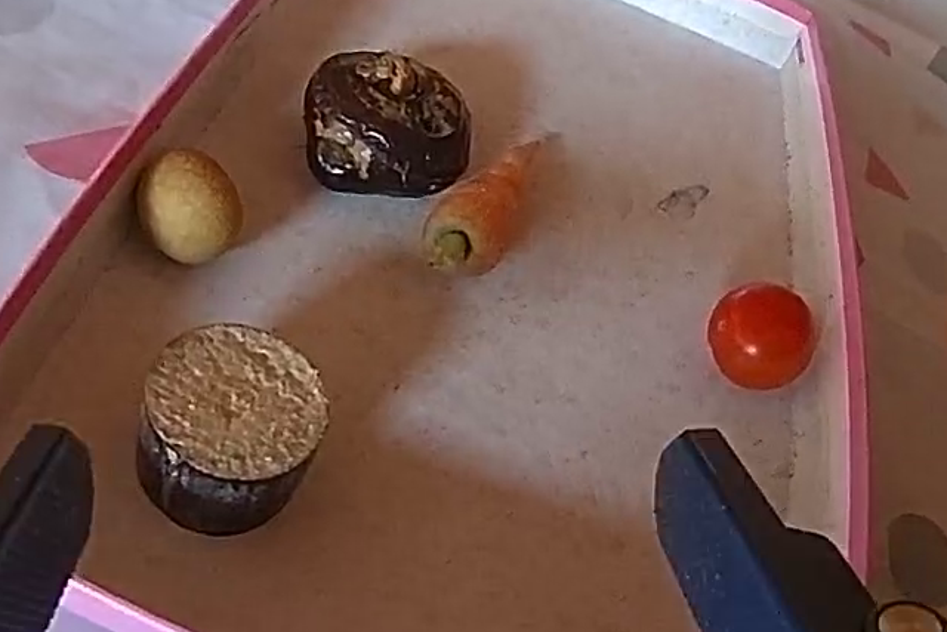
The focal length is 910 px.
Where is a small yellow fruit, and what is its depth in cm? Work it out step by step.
Position in the image: (190, 204)
Edge pixels: (160, 153), (214, 260)
Span in pixels = √((214 - 160)² + (260 - 153)²) = 120 px
Real span ≈ 2.8 cm
Distance from the camera = focal length × real span / span in pixels = 910 × 2.8 / 120 = 21.2 cm
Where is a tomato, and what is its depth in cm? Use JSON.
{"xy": [759, 333], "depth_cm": 21.4}
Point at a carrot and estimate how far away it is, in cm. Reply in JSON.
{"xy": [487, 209], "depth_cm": 22.4}
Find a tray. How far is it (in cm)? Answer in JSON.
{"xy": [839, 345], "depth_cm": 21.5}
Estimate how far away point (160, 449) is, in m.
0.158
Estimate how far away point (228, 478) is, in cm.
15.5
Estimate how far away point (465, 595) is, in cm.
17.4
